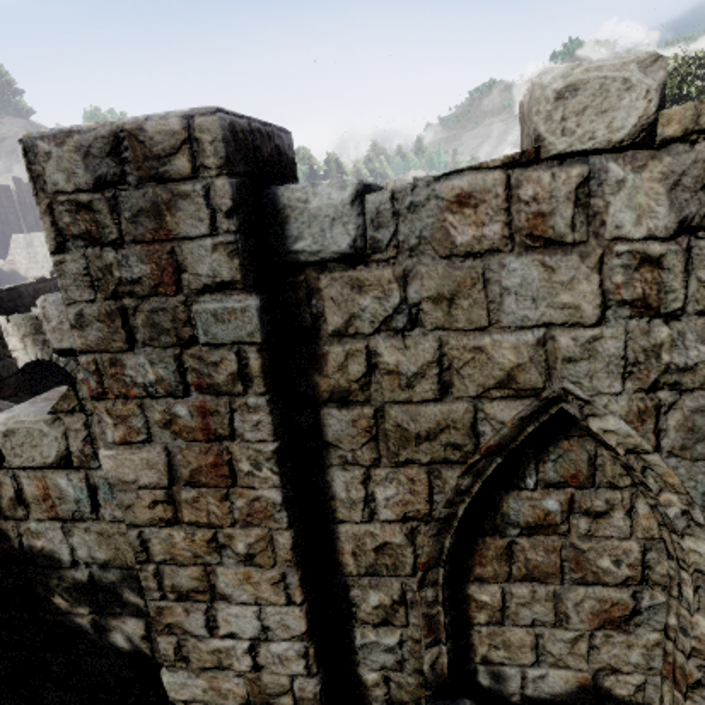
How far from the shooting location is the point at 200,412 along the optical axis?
364cm

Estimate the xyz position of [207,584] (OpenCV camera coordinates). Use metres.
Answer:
(-1.08, 1.74, 4.04)

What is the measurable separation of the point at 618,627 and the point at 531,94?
3900mm

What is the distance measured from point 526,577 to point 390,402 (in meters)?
1.87

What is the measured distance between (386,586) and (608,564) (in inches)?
66.8

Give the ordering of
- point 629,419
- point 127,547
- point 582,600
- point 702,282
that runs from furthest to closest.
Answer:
1. point 127,547
2. point 582,600
3. point 629,419
4. point 702,282

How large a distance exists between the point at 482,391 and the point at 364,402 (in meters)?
0.80

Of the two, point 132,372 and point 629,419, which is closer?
point 629,419

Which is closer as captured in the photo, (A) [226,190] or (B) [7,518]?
(A) [226,190]

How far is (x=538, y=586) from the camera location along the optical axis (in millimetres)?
4172

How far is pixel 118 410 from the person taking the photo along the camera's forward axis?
377 centimetres

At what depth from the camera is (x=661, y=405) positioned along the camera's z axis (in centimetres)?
335

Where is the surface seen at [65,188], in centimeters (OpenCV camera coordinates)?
(-172, -98, 340)

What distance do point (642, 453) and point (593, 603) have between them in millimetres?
1468

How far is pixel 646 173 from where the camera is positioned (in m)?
3.04

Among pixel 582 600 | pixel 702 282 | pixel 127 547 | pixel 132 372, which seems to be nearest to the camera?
pixel 702 282

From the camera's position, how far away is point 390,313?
11.7 ft

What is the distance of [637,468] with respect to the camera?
352 centimetres

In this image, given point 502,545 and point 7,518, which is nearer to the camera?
point 502,545

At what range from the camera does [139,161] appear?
10.7 feet

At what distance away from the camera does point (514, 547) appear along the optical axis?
4122mm

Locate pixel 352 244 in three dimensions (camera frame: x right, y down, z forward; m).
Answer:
(0.01, -0.66, 3.46)

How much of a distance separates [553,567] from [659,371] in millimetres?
1776
